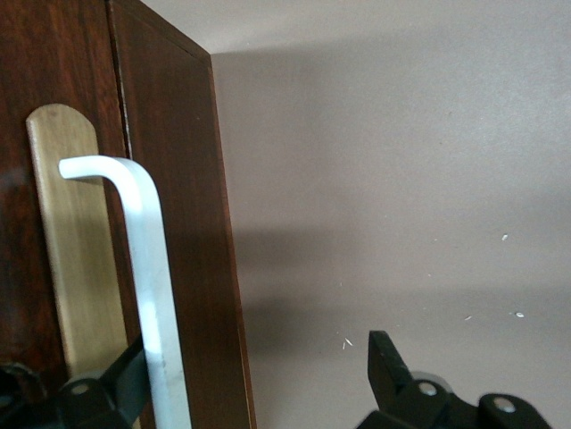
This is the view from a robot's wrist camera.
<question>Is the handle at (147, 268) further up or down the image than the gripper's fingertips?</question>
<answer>up</answer>
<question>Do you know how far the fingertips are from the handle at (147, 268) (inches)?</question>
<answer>3 in</answer>
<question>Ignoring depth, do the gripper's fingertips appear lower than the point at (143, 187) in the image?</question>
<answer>yes</answer>
